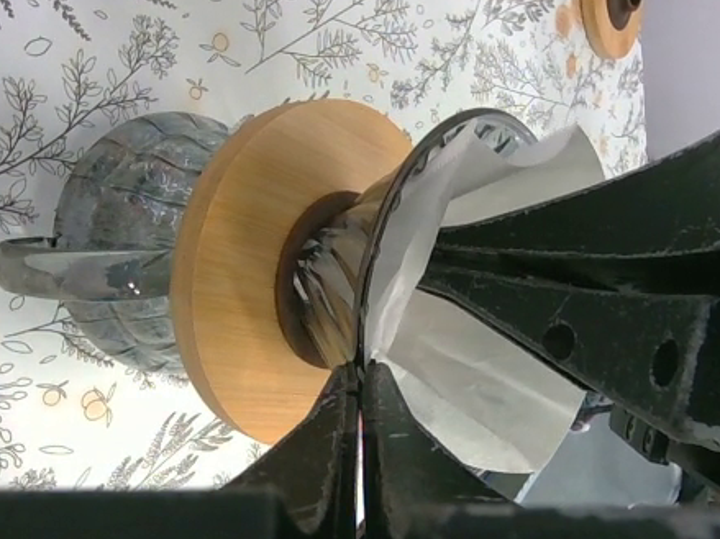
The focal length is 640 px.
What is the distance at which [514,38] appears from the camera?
492mm

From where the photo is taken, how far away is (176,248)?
7.20 inches

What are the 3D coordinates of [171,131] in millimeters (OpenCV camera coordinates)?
(-78, -57, 268)

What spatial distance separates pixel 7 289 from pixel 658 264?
0.22 metres

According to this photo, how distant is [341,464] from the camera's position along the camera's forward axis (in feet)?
0.29

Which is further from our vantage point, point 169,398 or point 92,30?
point 169,398

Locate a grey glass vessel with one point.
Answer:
[130, 210]

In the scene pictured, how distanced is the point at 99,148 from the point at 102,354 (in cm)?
8.6

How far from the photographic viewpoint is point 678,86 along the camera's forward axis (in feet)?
2.43

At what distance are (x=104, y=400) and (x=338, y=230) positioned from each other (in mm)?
148

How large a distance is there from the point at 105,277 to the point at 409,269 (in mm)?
100

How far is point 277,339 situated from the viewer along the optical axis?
20.1 cm

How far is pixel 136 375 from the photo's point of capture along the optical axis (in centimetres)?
28.6

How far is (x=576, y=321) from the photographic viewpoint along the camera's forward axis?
5.04 inches

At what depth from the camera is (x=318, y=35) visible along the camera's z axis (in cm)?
34.4

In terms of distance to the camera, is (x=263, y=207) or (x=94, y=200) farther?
(x=94, y=200)

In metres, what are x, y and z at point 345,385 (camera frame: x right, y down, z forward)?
(-0.003, 0.023, 0.128)
